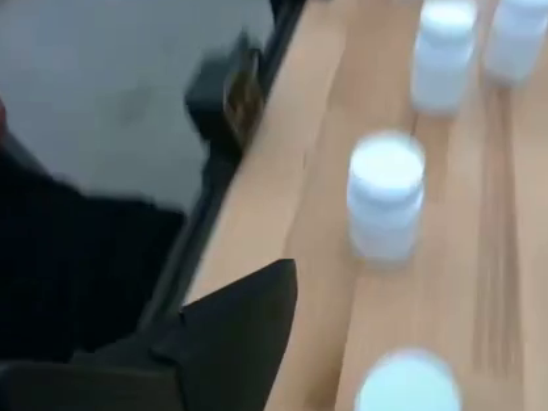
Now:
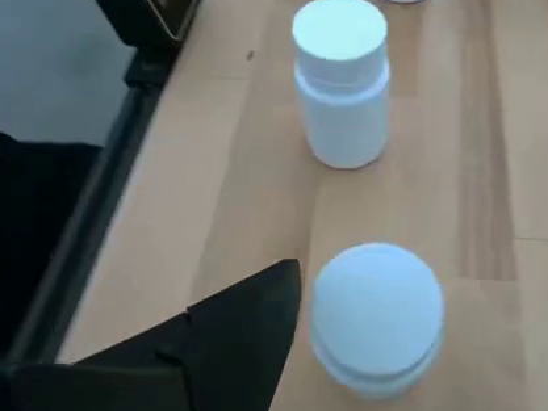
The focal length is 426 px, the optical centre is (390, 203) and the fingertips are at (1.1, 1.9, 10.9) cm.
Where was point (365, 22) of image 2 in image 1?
[406, 162]
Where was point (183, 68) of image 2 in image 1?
[247, 165]
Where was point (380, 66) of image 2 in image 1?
[416, 196]
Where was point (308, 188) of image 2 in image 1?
[348, 281]
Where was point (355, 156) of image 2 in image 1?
[389, 261]
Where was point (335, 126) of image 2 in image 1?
[376, 238]
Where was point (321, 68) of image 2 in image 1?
[369, 191]
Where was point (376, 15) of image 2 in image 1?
[414, 155]
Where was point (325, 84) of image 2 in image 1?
[372, 208]
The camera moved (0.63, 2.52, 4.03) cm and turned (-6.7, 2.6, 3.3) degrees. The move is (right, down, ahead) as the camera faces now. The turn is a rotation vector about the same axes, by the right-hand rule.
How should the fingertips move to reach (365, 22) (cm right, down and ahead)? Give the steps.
Same point in image 1: (406, 162)
Lens distortion: small
Corrected for the turn = (406, 162) rotated by (6.7, -2.6, -3.3) degrees = (383, 111)
Parallax in y = 111 - 22 = 89 px
Pixels from centre = 111 - 203 = -92 px
Depth = (focal length * move down - pixels from centre * move ahead) / parallax = (426 * 2.52 - (-92) * 4.03) / 89 = (1073.52 - (-370.76)) / 89 = 1444.28 / 89 = 16.2 cm
Right of the camera = (x - centre x) * depth / focal length = (365 - 390) * 16.2 / 426 = -1.0 cm
Down from the camera = (y - centre y) * depth / focal length = (22 - 203) * 16.2 / 426 = -6.9 cm
From the fingertips = (right, down, depth) - fingertips = (-1.0, -6.9, 16.2) - (1.1, 1.9, 10.9) = (-2.1, -8.8, 5.3) cm
Between the fingers? no
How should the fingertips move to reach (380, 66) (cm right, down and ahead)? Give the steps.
Same point in image 1: (416, 196)
Lens distortion: small
Corrected for the turn = (416, 196) rotated by (6.7, -2.6, -3.3) degrees = (395, 145)
Parallax in y = 145 - 66 = 79 px
Pixels from centre = 145 - 203 = -58 px
Depth = (focal length * move down - pixels from centre * move ahead) / parallax = (426 * 2.52 - (-58) * 4.03) / 79 = (1073.52 - (-233.74)) / 79 = 1307.26 / 79 = 16.5 cm
Right of the camera = (x - centre x) * depth / focal length = (380 - 390) * 16.5 / 426 = -0.4 cm
Down from the camera = (y - centre y) * depth / focal length = (66 - 203) * 16.5 / 426 = -5.3 cm
From the fingertips = (right, down, depth) - fingertips = (-0.4, -5.3, 16.5) - (1.1, 1.9, 10.9) = (-1.5, -7.2, 5.6) cm
Between the fingers? no
